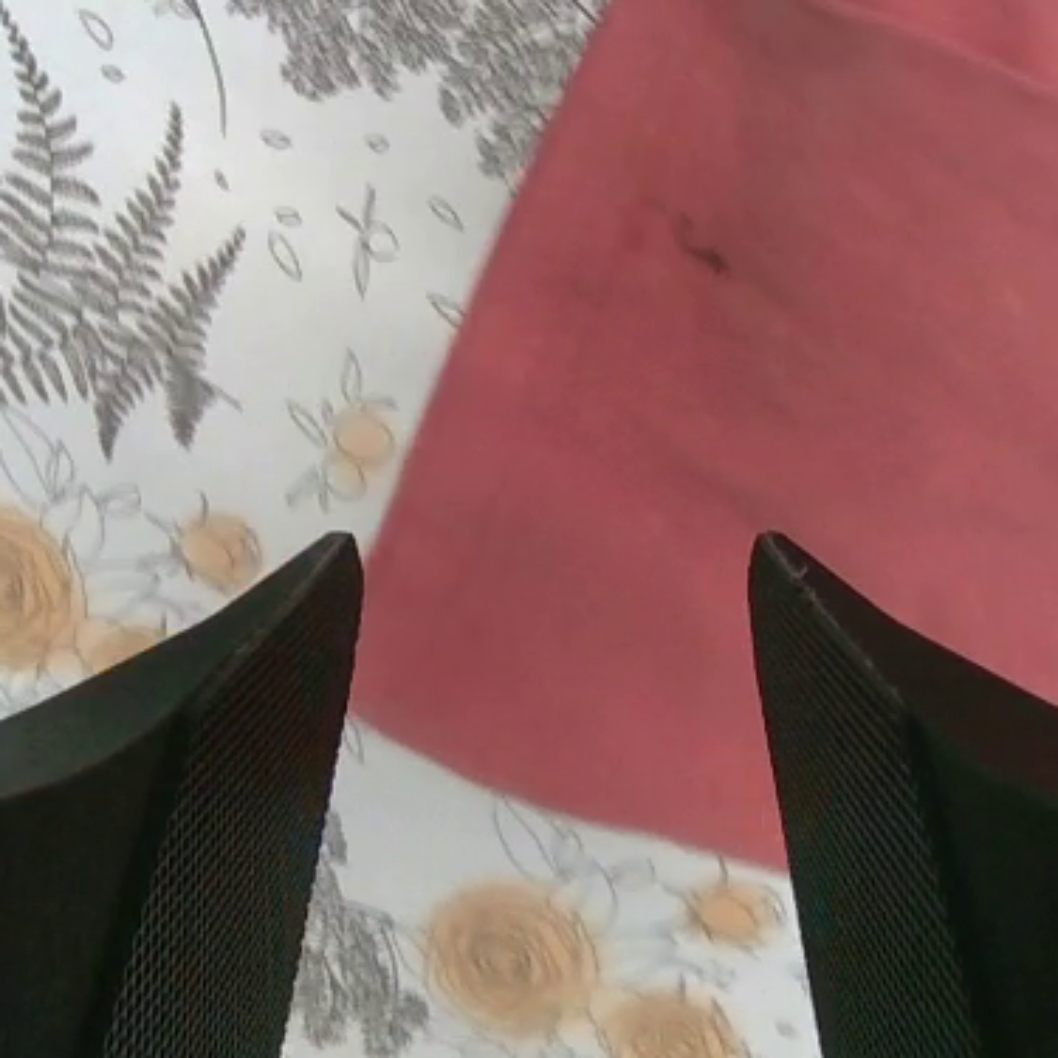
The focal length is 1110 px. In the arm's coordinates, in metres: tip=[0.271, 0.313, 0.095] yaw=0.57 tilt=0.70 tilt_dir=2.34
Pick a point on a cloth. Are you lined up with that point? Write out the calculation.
Cloth: at (986, 232)
Spot straight below the gripper: (621, 440)
Gap right in the image ≈ 0.061 m
Gap up in the image ≈ 0.043 m
Image right, in the arm's axes = (cos(yaw), sin(yaw)) = (cos(0.57), sin(0.57)) = (0.842, 0.540)
Image up, in the arm's axes = (-sin(yaw), cos(yaw)) = (-0.540, 0.842)
Move = gap right * image right + gap up * image up = 0.061 * (0.842, 0.540) + 0.043 * (-0.540, 0.842) = (0.028, 0.069) m
New position = tip + move = (0.271, 0.313) + (0.028, 0.069) = (0.299, 0.382) m
Length of the move = sqrt(0.028^2 + 0.069^2) = 0.074 m
Lined up (within 0.02 m)? 0.074 >= 0.02, so no
